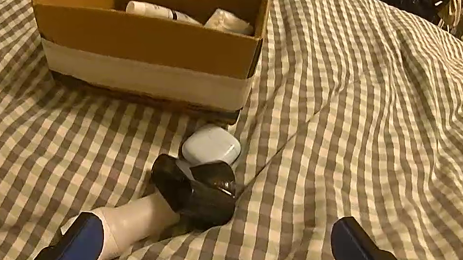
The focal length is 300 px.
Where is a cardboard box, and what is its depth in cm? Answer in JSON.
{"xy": [146, 41], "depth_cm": 23.2}
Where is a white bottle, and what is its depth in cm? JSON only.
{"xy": [134, 218], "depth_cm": 22.3}
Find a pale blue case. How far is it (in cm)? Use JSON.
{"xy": [212, 146], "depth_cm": 28.0}
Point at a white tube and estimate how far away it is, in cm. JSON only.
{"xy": [149, 7], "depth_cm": 33.3}
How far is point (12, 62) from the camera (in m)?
0.30
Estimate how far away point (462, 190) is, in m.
0.22
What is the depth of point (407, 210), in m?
0.23
